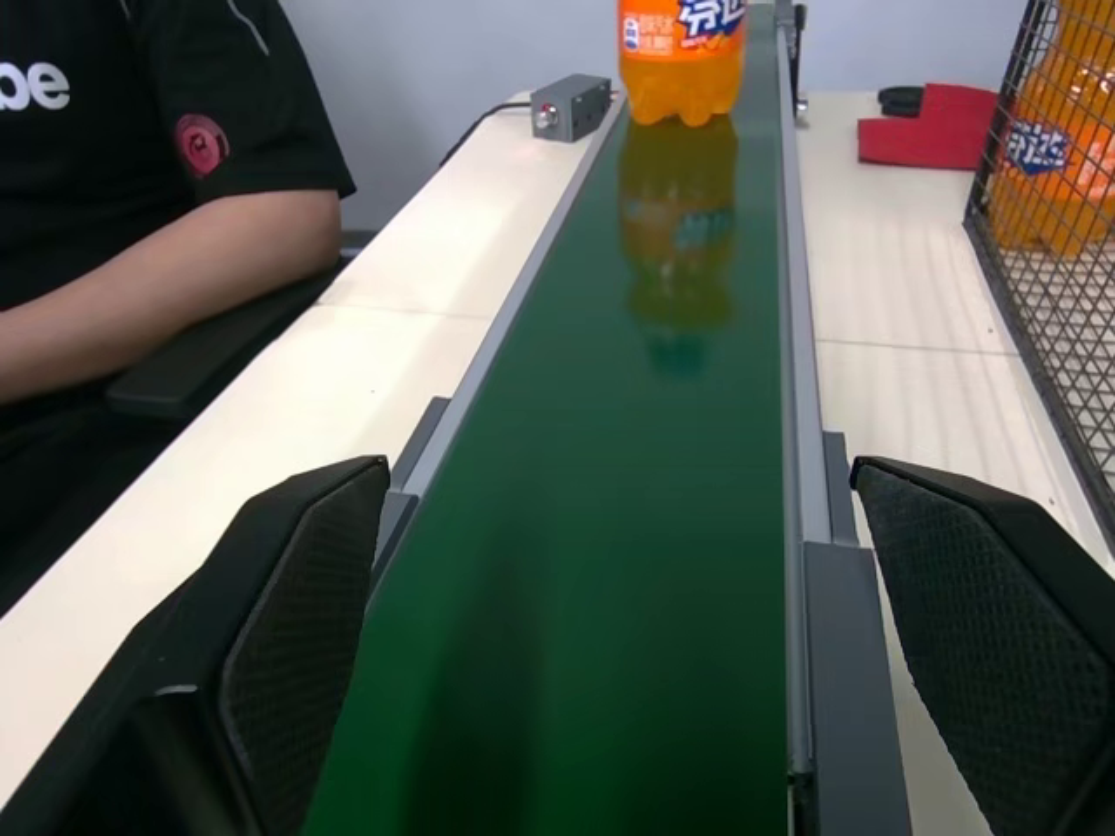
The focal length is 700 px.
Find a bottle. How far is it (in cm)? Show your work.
Pixel: (682, 61)
Endpoints: (619, 63), (743, 63)
Apparent size = 743 − 619 = 124 px
Physical size ≈ 6.0 cm
Depth = focal length × physical size ÷ apparent size = 700 × 6.0 ÷ 124 = 33.9 cm
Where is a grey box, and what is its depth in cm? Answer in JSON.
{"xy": [574, 103], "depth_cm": 53.1}
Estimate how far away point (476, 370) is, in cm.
19.8
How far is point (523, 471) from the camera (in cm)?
16.3
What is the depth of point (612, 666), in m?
0.120
